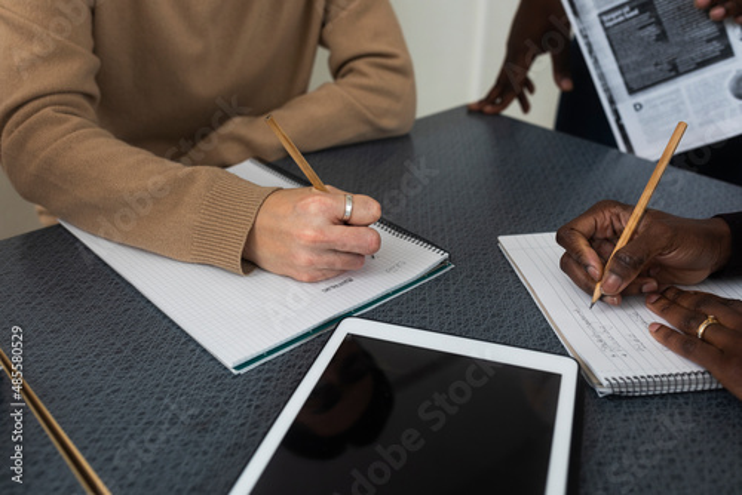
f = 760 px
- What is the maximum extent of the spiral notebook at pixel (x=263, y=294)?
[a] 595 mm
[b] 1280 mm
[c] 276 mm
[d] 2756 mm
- [c] 276 mm
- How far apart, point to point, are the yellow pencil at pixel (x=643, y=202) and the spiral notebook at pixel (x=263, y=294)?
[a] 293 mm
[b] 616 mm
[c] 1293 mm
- [a] 293 mm
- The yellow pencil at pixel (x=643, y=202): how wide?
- 6 mm.
